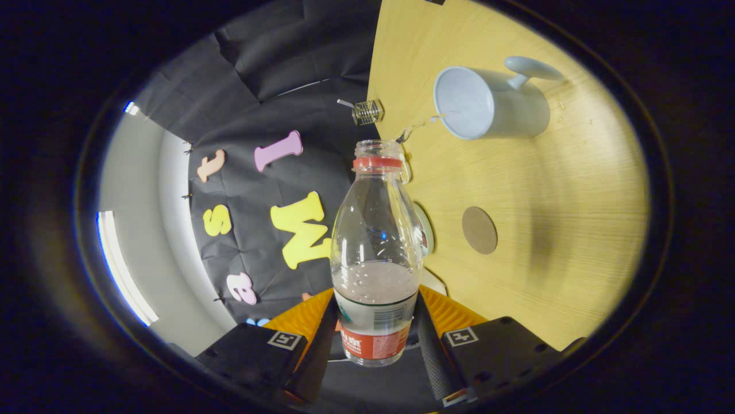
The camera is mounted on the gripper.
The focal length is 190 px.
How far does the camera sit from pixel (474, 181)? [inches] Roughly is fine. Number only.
11
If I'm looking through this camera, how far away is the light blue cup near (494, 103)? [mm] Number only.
85
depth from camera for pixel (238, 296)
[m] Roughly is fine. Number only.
0.71
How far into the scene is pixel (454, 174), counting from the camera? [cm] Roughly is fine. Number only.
33
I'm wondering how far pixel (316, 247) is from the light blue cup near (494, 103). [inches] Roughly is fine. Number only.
33
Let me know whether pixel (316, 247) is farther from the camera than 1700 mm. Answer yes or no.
no
